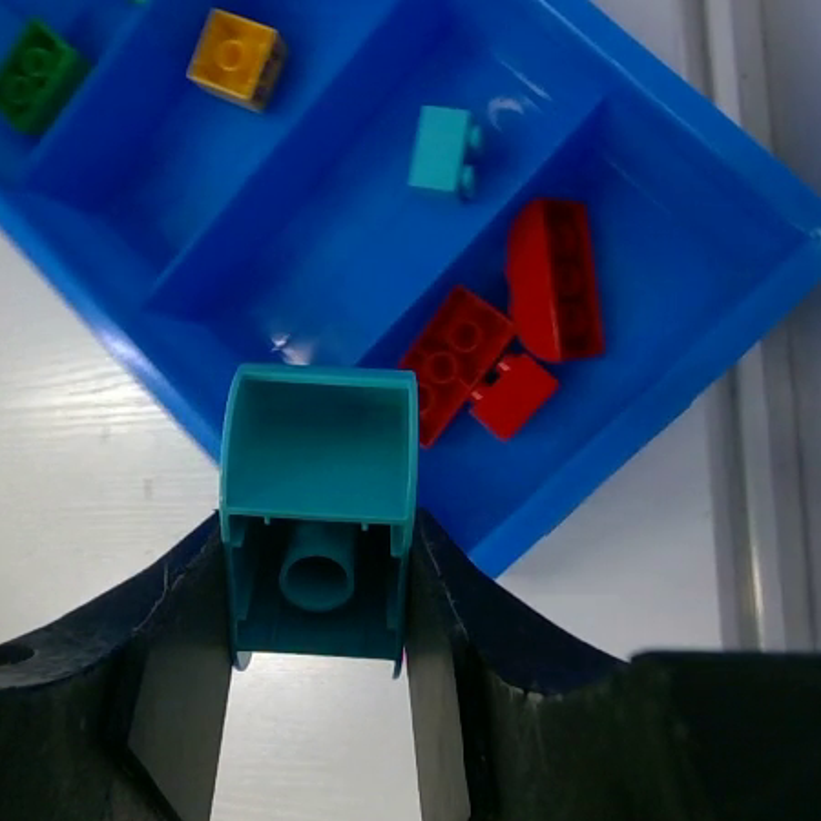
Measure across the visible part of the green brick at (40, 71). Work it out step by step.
Real span ≈ 4.7 cm
Opposite edges: (6, 119), (63, 41)
Span in the image = sqrt((63 - 6)^2 + (119 - 41)^2) = 97 px
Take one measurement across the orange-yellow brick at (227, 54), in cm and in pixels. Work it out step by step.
Real span ≈ 3.8 cm
Opposite edges: (197, 42), (278, 75)
Span in the image = sqrt((278 - 197)^2 + (75 - 42)^2) = 87 px
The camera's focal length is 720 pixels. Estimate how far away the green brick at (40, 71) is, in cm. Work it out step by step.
Distance = focal length * real span / span in the image = 720 * 4.7 / 97 = 34.9 cm
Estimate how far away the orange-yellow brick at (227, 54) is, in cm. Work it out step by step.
Distance = focal length * real span / span in the image = 720 * 3.8 / 87 = 31.4 cm
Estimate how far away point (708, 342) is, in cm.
22.1
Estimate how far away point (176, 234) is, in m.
0.35
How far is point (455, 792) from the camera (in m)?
0.07
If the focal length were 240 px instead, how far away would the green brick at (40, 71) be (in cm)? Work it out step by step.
Distance = focal length * real span / span in the image = 240 * 4.7 / 97 = 11.6 cm
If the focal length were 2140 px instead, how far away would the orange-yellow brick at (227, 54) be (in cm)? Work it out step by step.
Distance = focal length * real span / span in the image = 2140 * 3.8 / 87 = 93.5 cm
